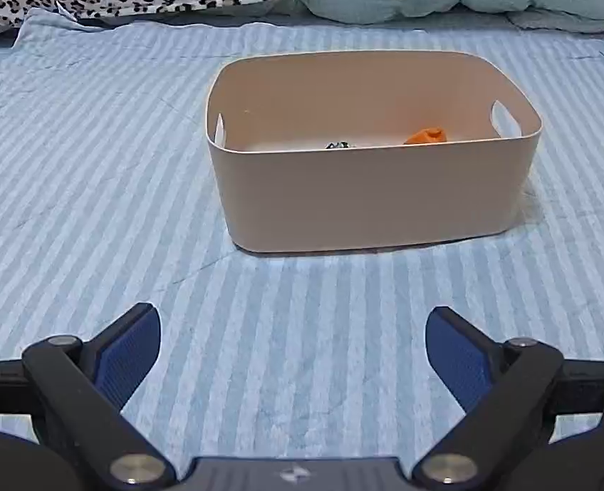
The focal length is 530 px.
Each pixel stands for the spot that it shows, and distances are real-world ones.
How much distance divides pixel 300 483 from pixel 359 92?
548 mm

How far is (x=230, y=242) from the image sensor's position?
488 mm

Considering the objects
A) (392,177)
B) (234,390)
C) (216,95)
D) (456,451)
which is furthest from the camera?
(216,95)

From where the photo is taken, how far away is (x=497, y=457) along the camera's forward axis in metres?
0.065

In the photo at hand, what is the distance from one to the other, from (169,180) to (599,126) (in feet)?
1.809

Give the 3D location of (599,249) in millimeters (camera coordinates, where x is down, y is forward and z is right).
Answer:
(10, 459, 287)

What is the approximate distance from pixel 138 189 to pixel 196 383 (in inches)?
9.89

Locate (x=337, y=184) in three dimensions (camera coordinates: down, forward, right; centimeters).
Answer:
(-4.7, 41.4, 2.8)

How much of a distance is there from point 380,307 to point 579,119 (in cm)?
43.2

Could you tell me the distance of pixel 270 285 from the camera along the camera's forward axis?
448mm

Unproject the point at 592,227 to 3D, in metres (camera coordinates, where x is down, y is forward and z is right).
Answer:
(-0.011, 0.480, 0.293)

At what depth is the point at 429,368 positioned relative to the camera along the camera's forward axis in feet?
1.248

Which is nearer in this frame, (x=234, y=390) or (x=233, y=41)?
(x=234, y=390)

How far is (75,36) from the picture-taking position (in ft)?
2.862

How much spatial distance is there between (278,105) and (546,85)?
422mm

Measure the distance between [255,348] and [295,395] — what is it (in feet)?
0.166

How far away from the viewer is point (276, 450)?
0.337 metres

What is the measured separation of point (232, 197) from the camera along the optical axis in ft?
1.414

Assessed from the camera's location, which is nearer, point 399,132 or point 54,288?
point 54,288

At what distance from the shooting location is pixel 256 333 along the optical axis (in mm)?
408

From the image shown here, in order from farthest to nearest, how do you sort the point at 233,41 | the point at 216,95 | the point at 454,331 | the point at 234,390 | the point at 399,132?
the point at 233,41 > the point at 399,132 > the point at 216,95 > the point at 234,390 > the point at 454,331

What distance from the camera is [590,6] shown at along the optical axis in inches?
32.25

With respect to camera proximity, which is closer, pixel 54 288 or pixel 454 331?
pixel 454 331
